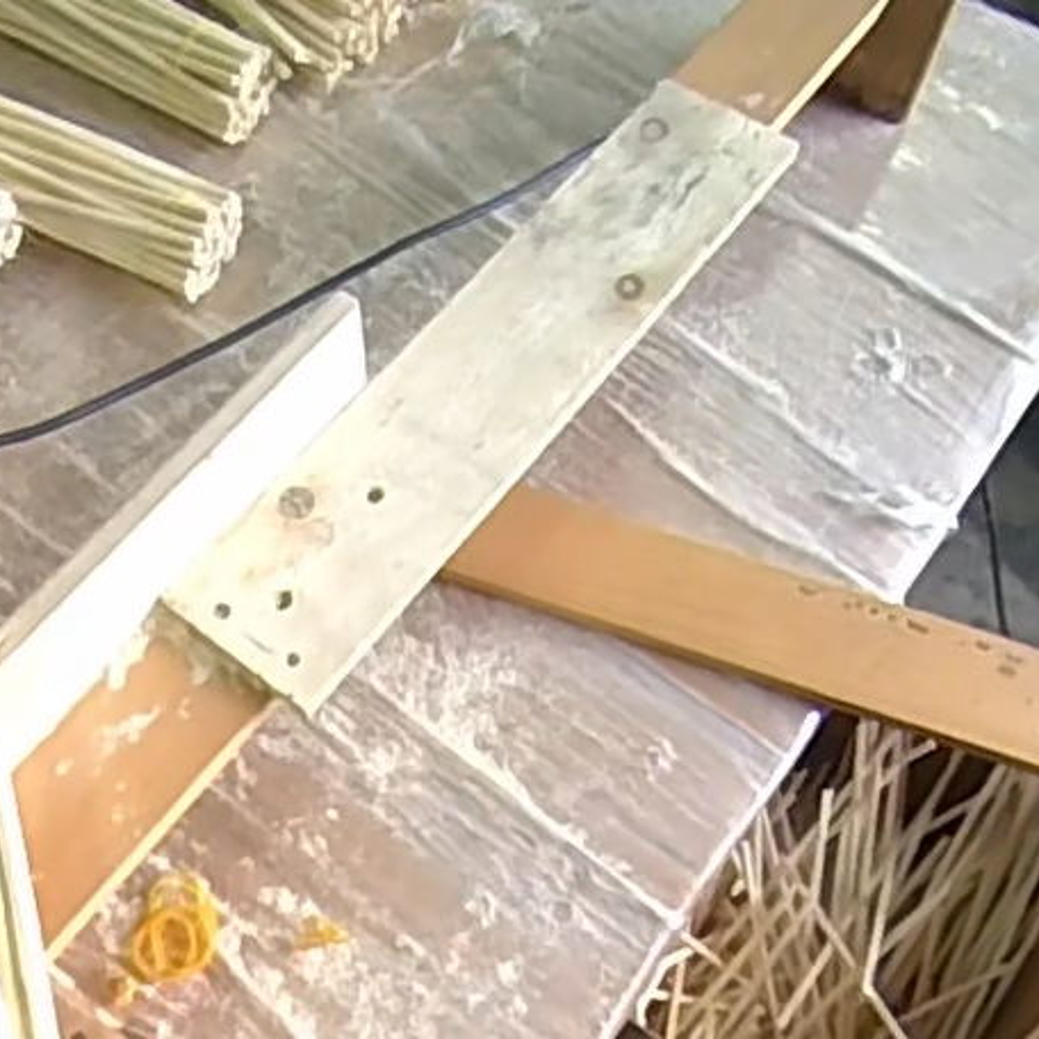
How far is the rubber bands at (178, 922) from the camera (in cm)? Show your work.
Endpoints: (169, 874), (169, 982)
Actual span ~ 4.9 cm
Span in the image = 982 - 874 = 108 px
Focal length ~ 1350 px
Depth = focal length * actual span / span in the image = 1350 * 4.9 / 108 = 61.3 cm
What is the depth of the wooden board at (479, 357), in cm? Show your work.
Endpoints: (722, 103), (236, 660)
Actual span ~ 32.5 cm
Span in the image = sqrt((722 - 236)**2 + (660 - 103)**2) = 739 px
Depth = focal length * actual span / span in the image = 1350 * 32.5 / 739 = 59.4 cm
